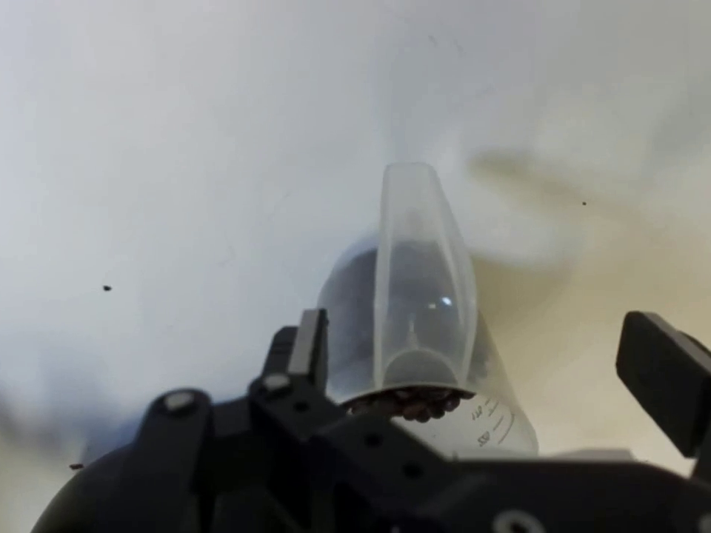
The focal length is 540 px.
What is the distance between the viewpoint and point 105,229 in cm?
22.8

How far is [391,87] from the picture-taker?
19.6cm

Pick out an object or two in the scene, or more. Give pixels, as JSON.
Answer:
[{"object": "see-through jug", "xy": [424, 296]}]

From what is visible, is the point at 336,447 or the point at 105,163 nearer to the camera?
the point at 336,447

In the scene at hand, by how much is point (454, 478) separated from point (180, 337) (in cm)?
20.8

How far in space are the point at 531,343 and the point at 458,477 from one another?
0.202 metres

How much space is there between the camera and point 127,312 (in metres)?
0.255

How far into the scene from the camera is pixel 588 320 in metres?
0.264

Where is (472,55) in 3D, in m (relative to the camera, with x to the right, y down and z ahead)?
(0.041, -0.074, 0.189)

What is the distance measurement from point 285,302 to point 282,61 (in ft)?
0.357

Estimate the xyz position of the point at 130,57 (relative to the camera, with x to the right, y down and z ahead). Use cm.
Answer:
(-7.7, -7.2, 18.8)

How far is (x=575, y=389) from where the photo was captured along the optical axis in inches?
11.56

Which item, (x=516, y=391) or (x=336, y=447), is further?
(x=516, y=391)

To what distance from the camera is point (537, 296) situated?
25.4 centimetres

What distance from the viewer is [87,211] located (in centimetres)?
22.3

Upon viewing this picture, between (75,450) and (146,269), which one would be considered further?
(75,450)

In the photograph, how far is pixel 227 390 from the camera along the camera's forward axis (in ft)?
0.945

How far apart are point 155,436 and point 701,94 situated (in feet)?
0.705
